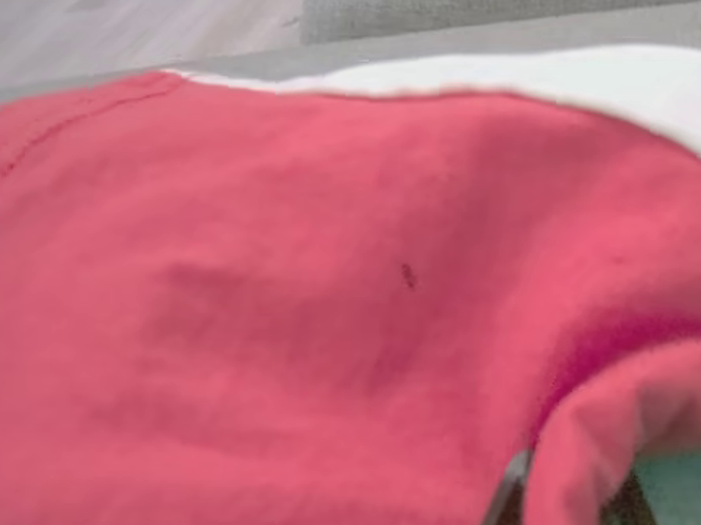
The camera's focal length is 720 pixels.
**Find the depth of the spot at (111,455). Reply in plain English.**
From the viewpoint of this photo, the spot at (111,455) is 10.3 cm away.

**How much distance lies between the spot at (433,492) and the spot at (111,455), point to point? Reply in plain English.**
A straight line from the spot at (433,492) to the spot at (111,455) would be 4.2 cm long.

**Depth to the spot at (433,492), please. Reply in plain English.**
The range from the camera to the spot at (433,492) is 9.3 cm.

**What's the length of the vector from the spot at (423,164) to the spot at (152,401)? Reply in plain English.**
The distance of the spot at (423,164) from the spot at (152,401) is about 5.1 cm.

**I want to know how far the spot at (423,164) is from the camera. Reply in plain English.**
The depth of the spot at (423,164) is 11.4 cm.

